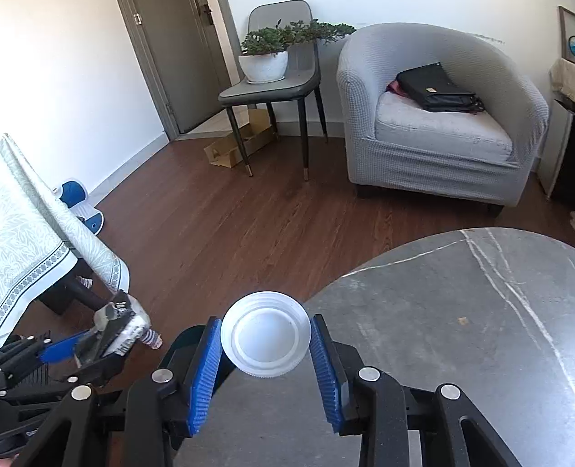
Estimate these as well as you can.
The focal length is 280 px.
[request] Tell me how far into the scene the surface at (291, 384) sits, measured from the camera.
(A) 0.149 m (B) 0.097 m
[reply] A
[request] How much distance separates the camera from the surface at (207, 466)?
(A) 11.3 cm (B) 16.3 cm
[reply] A
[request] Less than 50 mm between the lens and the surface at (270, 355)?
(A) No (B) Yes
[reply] A
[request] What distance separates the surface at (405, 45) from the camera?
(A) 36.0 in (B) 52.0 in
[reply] A
